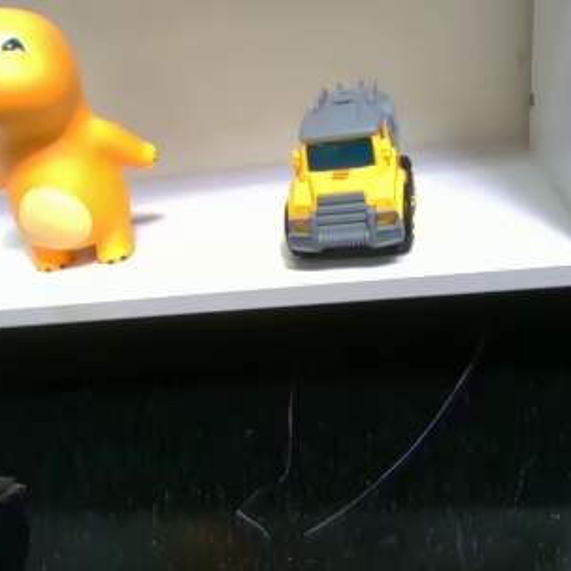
Question: Can I get the width of the yellow toy truck at (351,200)? Use inches.
Answer: 2.3

Question: Please tell me the depth of the yellow toy truck at (351,200) as seen from the camera. Use inches.
Answer: 11.1

